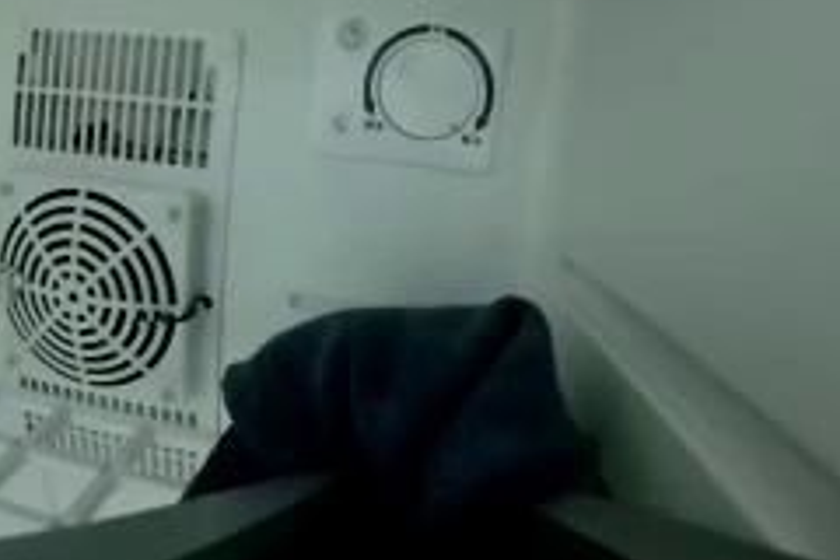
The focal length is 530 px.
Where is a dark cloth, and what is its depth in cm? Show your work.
Location: (407, 393)
Opposite edges: (377, 310), (393, 512)
Size in pixels = sqrt((393 - 377)^2 + (512 - 310)^2) = 203 px
Physical size: about 4.1 cm
Distance = focal length * physical size / size in pixels = 530 * 4.1 / 203 = 10.7 cm
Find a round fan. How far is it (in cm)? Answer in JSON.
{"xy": [96, 288], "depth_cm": 18.1}
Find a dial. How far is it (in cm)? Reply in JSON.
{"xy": [428, 82], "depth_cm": 18.3}
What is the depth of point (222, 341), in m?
0.195
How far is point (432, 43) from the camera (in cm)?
18.0
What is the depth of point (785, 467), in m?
0.067
